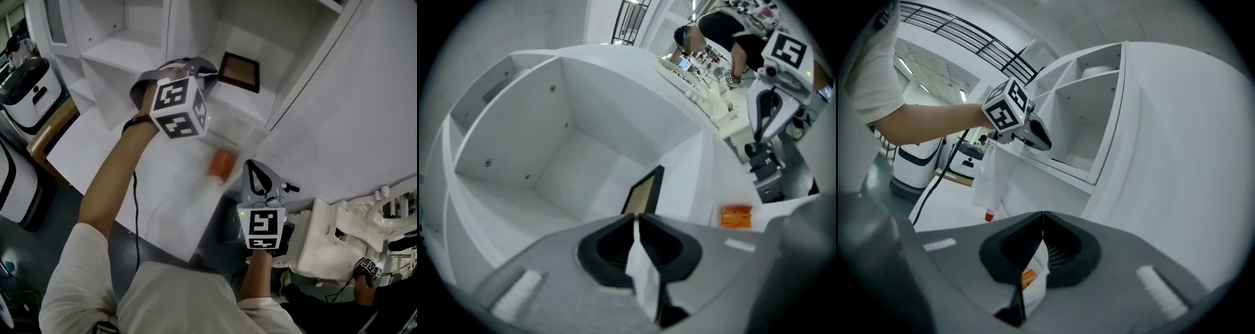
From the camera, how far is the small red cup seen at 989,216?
Somewhere near 22.4 inches.
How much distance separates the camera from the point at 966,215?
Looks like 20.3 inches.
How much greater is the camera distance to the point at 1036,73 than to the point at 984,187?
Around 57.4 inches, I think.
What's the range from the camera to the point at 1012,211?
It's about 25.1 inches away.
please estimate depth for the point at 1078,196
15.1 inches, roughly.
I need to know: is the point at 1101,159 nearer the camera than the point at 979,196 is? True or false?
True.
